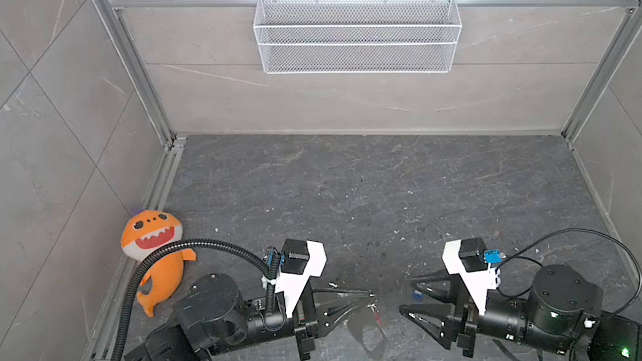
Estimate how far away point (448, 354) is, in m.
0.845
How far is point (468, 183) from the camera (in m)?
1.124
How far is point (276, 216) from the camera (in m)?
1.056
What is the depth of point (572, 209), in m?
1.072
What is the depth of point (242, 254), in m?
0.456
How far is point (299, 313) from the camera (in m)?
0.507
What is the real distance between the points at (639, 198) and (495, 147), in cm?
36.5
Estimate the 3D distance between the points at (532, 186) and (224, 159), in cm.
83.5
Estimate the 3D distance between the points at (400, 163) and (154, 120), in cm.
70.3
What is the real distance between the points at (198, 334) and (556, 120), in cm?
113.9
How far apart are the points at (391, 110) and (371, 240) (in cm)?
39.8
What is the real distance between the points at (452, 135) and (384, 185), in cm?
28.0
